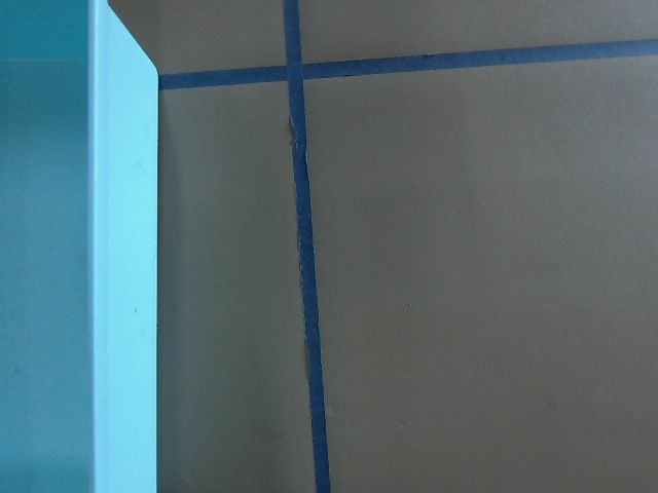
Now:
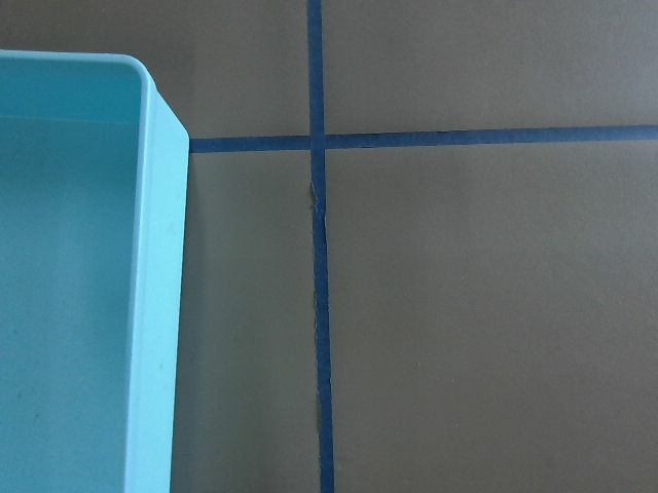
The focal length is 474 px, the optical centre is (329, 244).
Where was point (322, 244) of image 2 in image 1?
[304, 182]
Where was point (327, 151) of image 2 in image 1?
[306, 82]
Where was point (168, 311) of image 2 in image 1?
[141, 254]
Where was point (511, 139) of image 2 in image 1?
[503, 60]
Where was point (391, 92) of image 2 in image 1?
[371, 15]
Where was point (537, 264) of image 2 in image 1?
[533, 194]
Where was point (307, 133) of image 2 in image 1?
[284, 63]
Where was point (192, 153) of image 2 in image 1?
[162, 90]
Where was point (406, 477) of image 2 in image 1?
[401, 421]
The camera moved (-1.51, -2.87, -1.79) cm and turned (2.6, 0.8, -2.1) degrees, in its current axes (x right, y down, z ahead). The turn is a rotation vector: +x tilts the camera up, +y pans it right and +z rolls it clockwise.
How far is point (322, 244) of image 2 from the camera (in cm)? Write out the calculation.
Match in image 1: (304, 182)
Lens distortion: small
With the camera's turn undone = (304, 182) rotated by (-2.6, -0.8, 2.1) degrees = (299, 203)
Shift in y = 203 - 244 = -41 px
Pixels from centre = 203 - 244 = -41 px
Depth = (focal length · move down - pixels from centre · move ahead) / shift = (474 · (-2.87) - (-41) · (-1.79)) / (-41) = (-1360.38 - 73.39) / (-41) = -1433.77 / (-41) = 35.0 cm
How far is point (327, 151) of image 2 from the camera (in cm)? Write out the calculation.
Match in image 1: (306, 82)
Lens distortion: small
With the camera's turn undone = (306, 82) rotated by (-2.6, -0.8, 2.1) degrees = (305, 105)
Shift in y = 105 - 151 = -46 px
Pixels from centre = 105 - 244 = -139 px
Depth = (focal length · move down - pixels from centre · move ahead) / shift = (474 · (-2.87) - (-139) · (-1.79)) / (-46) = (-1360.38 - 248.81) / (-46) = -1609.19 / (-46) = 35.0 cm
